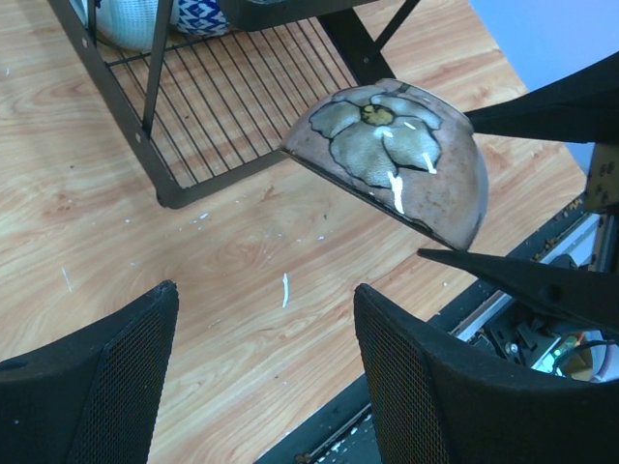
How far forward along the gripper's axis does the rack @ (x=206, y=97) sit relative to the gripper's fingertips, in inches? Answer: Around 12.3 inches forward.
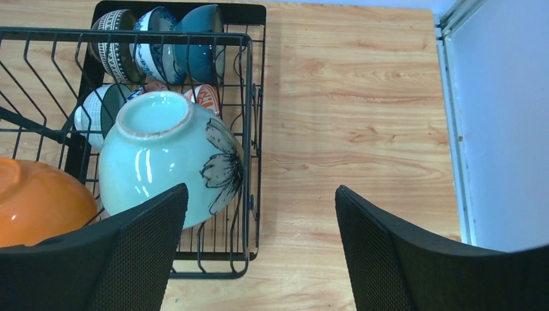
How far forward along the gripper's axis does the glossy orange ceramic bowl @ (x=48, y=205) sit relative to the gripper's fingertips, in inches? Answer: Around 0.7 inches forward.
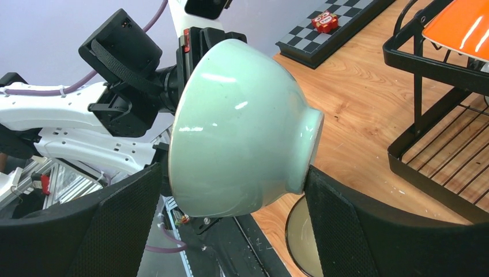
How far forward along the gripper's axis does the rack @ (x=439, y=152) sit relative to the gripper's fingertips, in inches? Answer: Around 5.8 inches forward.
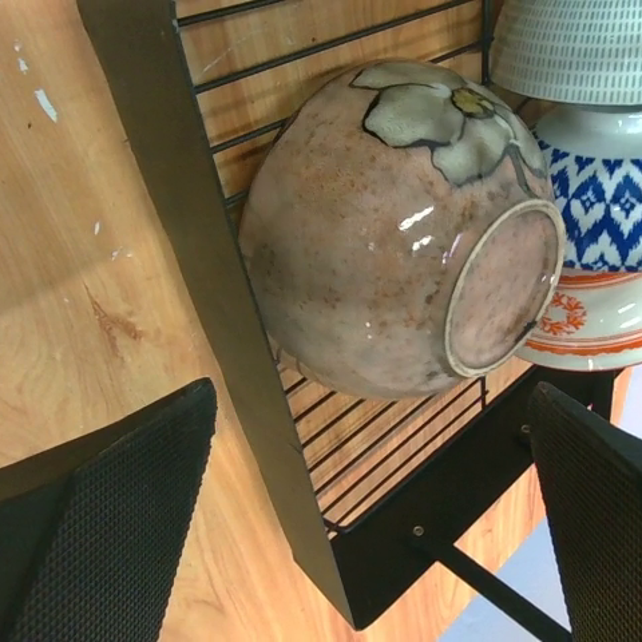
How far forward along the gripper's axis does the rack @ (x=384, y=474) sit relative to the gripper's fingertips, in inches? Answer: Around 3.0 inches forward.
